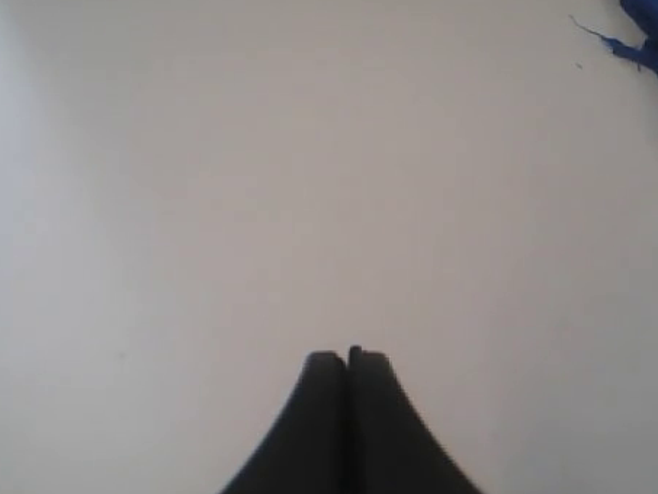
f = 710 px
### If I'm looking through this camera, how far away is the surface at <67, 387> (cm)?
27.3 centimetres.

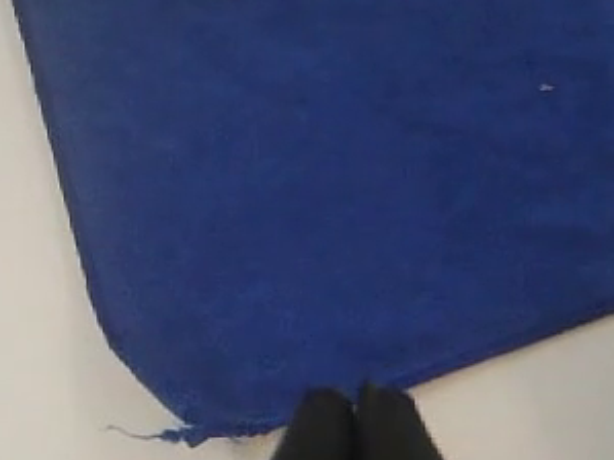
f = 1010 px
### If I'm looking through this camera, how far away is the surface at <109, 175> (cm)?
41.3 centimetres.

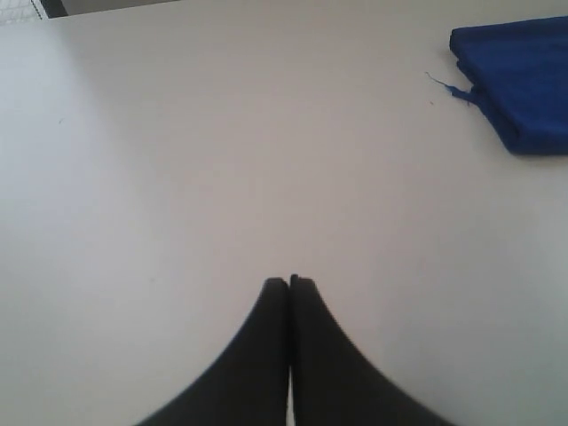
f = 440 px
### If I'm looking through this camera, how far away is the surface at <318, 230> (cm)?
29.4 centimetres.

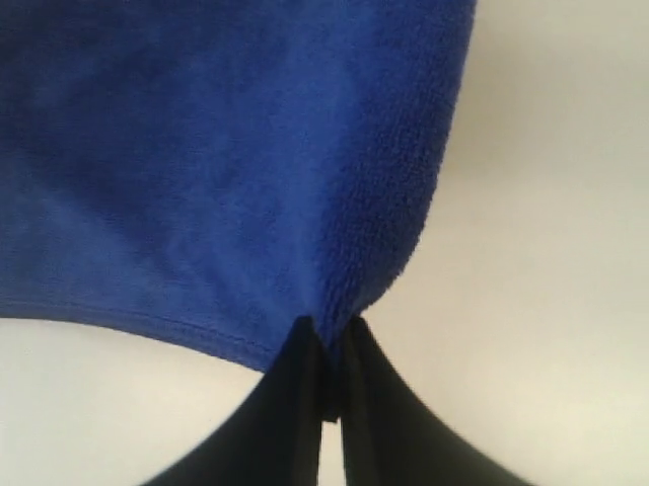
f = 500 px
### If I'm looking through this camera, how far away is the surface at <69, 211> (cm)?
19.8 centimetres.

